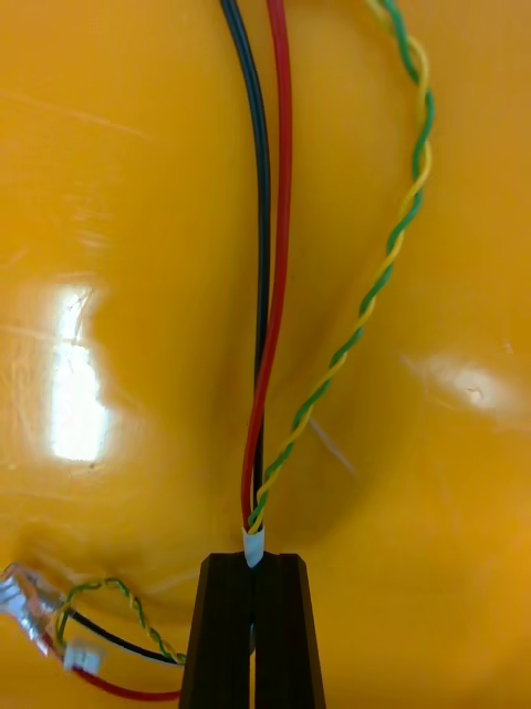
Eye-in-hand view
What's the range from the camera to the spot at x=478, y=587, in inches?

The depth is 5.2 in.

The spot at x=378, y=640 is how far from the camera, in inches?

Looks like 5.7 in.

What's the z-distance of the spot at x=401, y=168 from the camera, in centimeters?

Approximately 8.9 cm.

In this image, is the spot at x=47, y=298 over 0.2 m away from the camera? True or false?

False.

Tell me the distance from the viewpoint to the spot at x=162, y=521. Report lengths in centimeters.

The depth is 11.5 cm.

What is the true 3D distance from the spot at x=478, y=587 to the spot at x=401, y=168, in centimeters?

My estimate is 12.3 cm.

